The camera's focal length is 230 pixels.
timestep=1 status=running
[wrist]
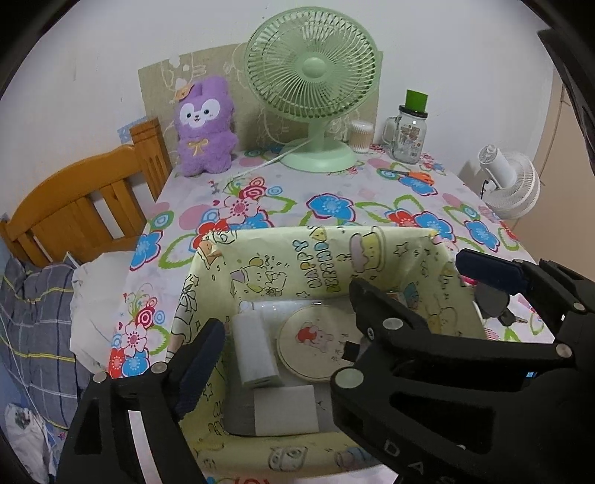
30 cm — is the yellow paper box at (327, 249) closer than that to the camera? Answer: Yes
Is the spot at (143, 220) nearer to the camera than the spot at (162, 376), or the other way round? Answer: The spot at (162, 376)
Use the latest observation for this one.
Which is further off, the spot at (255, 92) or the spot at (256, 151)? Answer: The spot at (256, 151)
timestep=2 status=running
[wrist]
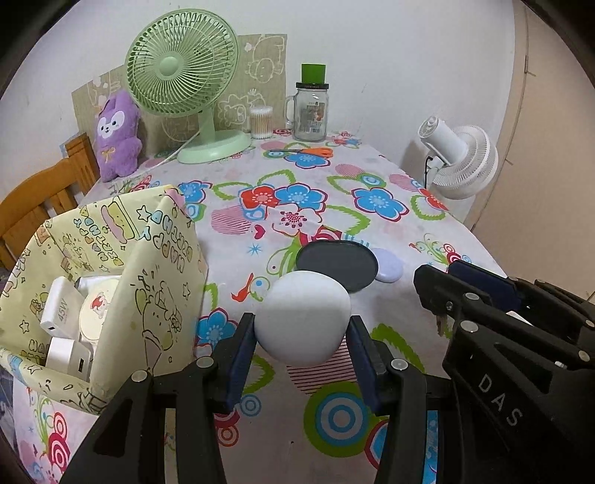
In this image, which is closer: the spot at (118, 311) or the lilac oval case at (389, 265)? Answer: The spot at (118, 311)
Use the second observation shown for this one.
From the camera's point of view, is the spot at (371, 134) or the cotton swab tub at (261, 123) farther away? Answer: The spot at (371, 134)
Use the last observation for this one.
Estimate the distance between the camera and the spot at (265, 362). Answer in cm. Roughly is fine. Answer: ~16 cm
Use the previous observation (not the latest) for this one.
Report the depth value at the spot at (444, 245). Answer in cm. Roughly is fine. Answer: ~16 cm
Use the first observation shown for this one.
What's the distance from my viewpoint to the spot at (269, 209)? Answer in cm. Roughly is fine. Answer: ~35 cm
